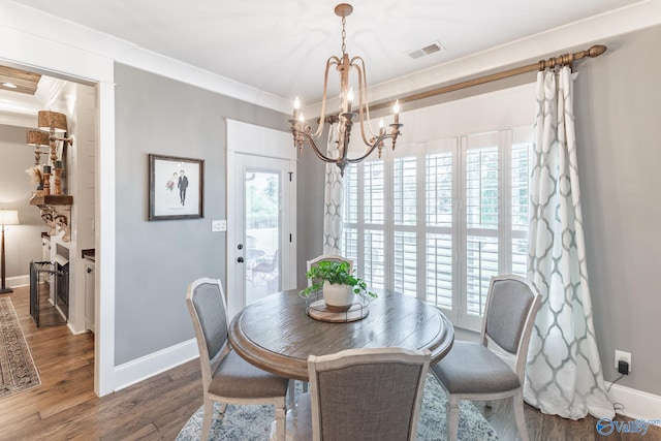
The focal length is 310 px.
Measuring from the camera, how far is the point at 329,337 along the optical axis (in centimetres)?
155

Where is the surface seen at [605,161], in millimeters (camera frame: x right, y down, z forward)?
(1872, -400, 2139)

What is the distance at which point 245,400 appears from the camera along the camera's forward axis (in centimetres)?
161

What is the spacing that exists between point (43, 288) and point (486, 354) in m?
6.35

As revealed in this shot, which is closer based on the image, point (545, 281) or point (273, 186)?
point (545, 281)

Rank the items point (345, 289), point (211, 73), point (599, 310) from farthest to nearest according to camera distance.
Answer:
point (211, 73) > point (599, 310) > point (345, 289)

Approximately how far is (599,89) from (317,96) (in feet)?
8.08

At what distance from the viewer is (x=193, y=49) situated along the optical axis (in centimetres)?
248

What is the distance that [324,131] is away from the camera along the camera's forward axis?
3.75m

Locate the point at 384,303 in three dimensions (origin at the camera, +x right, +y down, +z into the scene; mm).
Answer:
(361, 550, 2092)

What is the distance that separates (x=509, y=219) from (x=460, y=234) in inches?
15.7

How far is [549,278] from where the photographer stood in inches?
88.4

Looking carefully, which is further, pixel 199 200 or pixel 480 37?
pixel 199 200

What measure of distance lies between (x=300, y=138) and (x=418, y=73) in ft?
5.75

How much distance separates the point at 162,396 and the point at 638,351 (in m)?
3.31

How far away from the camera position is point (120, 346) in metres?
2.46

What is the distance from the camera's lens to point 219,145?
308cm

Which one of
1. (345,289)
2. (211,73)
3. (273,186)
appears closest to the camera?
(345,289)

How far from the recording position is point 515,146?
2.44 m

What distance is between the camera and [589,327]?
82.1 inches

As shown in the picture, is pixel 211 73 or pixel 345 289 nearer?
pixel 345 289

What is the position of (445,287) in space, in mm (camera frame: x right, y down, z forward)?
(1024, 597, 2795)

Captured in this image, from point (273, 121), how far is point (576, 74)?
9.07 feet
